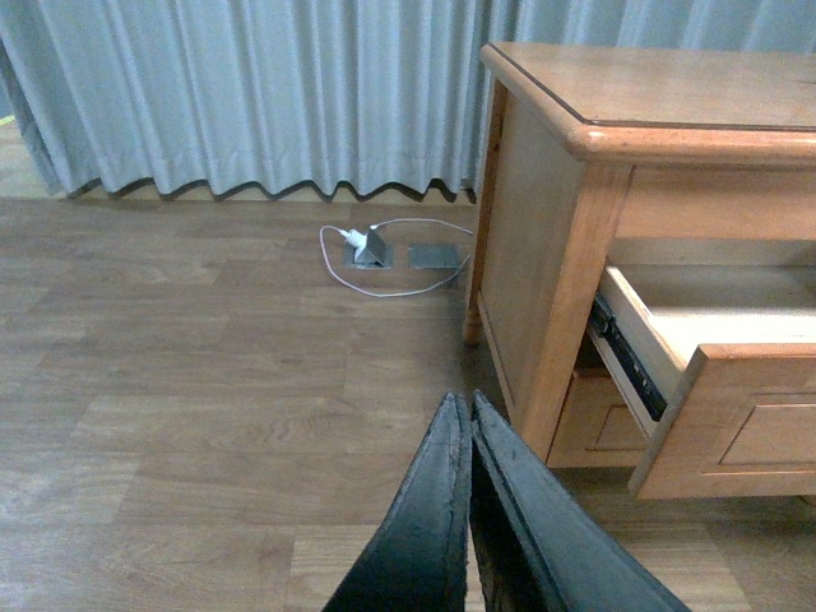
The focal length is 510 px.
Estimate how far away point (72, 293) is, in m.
1.06
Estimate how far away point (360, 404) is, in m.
0.84
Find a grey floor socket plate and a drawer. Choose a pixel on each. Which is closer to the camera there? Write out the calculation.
Grey floor socket plate: pixel (423, 255), depth ≈ 125.3 cm
Drawer: pixel (706, 347), depth ≈ 30.1 cm
Comparison: 30.1 < 125.3
Closer: drawer
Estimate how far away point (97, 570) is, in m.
0.60
